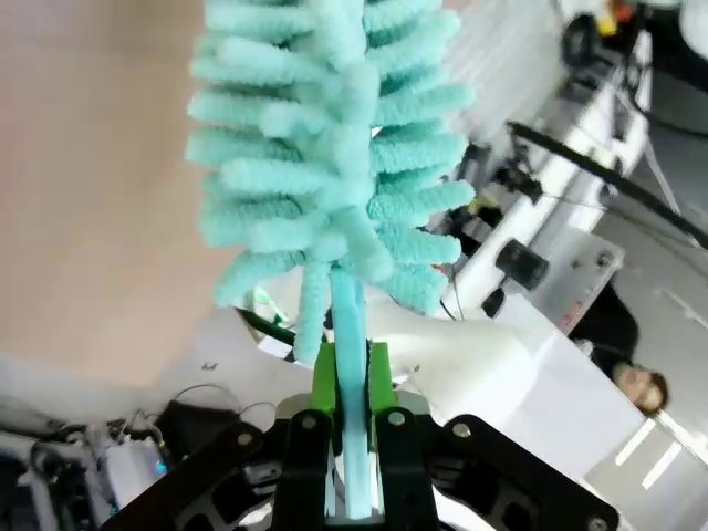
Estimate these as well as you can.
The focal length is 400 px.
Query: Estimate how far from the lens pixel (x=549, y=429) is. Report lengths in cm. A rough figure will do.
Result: 70 centimeters.
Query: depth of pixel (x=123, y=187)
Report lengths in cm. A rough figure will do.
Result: 28 centimeters.
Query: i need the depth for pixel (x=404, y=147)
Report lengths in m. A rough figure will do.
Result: 0.11 meters.
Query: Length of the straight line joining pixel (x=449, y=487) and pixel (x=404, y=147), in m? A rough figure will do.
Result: 0.10 meters.
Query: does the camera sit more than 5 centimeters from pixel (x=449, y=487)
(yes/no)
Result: Yes.
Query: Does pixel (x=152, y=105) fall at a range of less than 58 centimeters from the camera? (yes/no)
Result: Yes.
